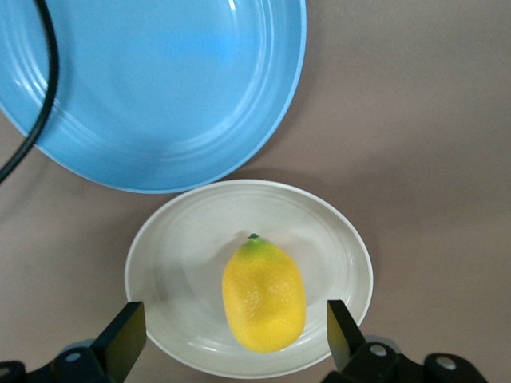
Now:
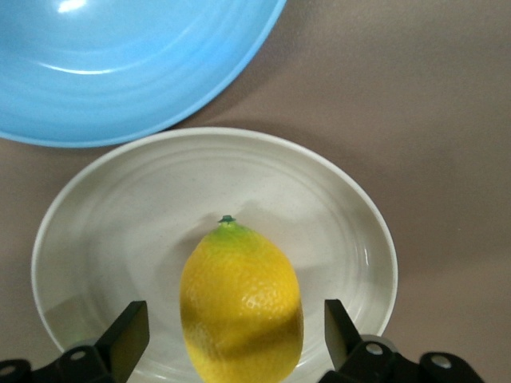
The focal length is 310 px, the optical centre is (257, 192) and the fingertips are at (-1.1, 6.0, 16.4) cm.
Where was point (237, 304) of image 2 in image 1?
[261, 291]
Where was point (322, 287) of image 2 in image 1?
[321, 282]
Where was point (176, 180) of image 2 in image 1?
[218, 209]
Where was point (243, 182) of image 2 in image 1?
[264, 209]
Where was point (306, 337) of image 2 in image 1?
[307, 321]
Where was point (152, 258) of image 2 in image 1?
[200, 261]
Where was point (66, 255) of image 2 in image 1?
[144, 261]
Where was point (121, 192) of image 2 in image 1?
[181, 218]
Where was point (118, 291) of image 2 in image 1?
[175, 286]
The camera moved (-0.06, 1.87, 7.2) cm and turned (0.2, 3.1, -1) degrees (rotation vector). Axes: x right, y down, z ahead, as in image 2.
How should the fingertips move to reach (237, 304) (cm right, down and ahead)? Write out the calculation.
In image 1: (261, 291)
Lens distortion: small, but there's too little parallax to triangulate reliably
Depth by eye ≈ 12.7 cm
Right of the camera = (x - centre x) * depth / focal length = (237 - 257) * 12.7 / 310 = -0.8 cm
Down from the camera = (y - centre y) * depth / focal length = (304 - 192) * 12.7 / 310 = 4.6 cm
From the fingertips = (right, down, depth) - fingertips = (-0.8, 4.6, 12.7) - (-1.1, 6.0, 16.4) = (0.3, -1.4, -3.7) cm
Would closing now pinch that exact spot? maybe
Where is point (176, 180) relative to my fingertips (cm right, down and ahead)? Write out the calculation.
In image 1: (218, 209)
Lens distortion: small
With the camera's turn undone = (218, 209) rotated by (-0.2, -3.1, 1) degrees = (201, 209)
Disparity in y = 209 - 180 = 29 px
Pixels from centre = 209 - 192 = 17 px
Depth = (focal length * move down - pixels from centre * move ahead) / disparity = (310 * 1.87 - 17 * 7.2) / 29 = (579.7 - 122.4) / 29 = 457.3 / 29 = 15.8 cm
Right of the camera = (x - centre x) * depth / focal length = (176 - 257) * 15.8 / 310 = -4.1 cm
Down from the camera = (y - centre y) * depth / focal length = (180 - 192) * 15.8 / 310 = -0.6 cm
From the fingertips = (right, down, depth) - fingertips = (-4.1, -0.6, 15.8) - (-1.1, 6.0, 16.4) = (-3.0, -6.6, -0.6) cm
Would closing now pinch that exact spot? no
